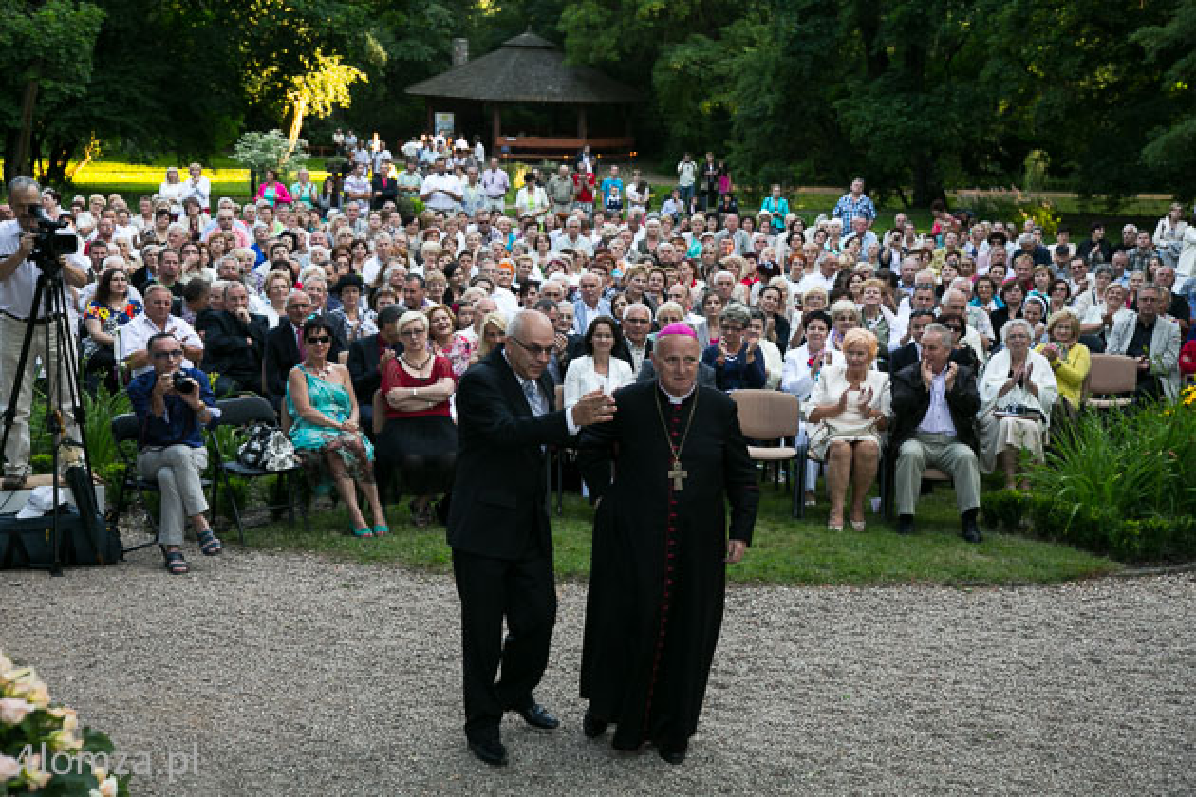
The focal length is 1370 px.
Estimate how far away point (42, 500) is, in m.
8.38
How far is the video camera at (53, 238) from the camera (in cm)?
796.5
